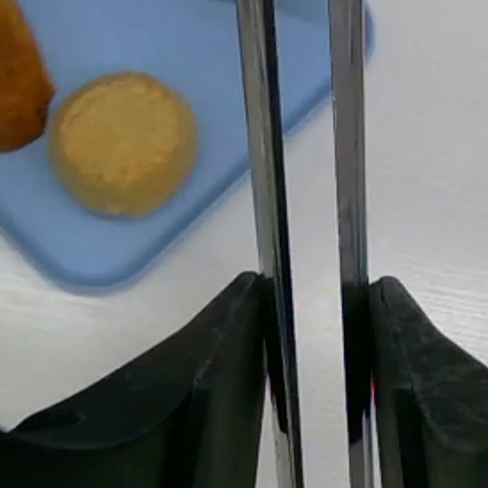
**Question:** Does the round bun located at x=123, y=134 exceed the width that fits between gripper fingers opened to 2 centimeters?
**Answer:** Yes.

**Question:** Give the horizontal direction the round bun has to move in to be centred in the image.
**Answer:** Right.

